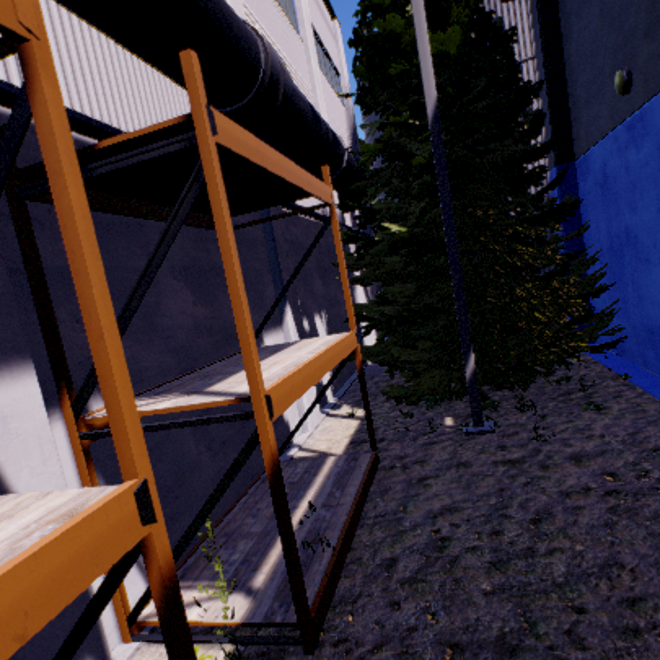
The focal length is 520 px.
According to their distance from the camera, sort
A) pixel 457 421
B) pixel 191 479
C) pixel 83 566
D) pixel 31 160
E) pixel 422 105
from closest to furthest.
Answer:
1. pixel 83 566
2. pixel 31 160
3. pixel 191 479
4. pixel 457 421
5. pixel 422 105

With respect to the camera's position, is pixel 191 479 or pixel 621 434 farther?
pixel 621 434

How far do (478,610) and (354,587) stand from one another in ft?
4.01

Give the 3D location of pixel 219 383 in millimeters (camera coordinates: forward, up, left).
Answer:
(5196, -566, 1149)

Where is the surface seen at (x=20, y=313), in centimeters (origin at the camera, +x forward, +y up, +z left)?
(423, 12, 262)

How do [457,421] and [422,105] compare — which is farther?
[422,105]

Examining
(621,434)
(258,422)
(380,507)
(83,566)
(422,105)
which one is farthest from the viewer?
(422,105)

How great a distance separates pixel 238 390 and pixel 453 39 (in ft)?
29.3

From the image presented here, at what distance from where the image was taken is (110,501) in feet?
6.96

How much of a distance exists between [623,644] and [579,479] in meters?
3.11

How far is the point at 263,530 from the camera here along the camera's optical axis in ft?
20.4

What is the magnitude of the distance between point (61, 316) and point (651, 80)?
397 inches

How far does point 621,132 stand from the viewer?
11.3 m

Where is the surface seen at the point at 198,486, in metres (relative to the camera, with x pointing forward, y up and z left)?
(6.50, -2.05, 1.74)

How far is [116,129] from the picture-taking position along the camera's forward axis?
571 cm

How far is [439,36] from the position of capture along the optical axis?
10.4 metres

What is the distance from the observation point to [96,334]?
2.30 meters

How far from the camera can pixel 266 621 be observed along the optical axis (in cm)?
436

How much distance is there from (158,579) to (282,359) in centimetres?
402

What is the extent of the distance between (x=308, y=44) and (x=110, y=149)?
1593 cm

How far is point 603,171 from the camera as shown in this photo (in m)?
12.7

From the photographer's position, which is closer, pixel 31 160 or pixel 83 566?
pixel 83 566

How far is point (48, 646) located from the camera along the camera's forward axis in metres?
3.58
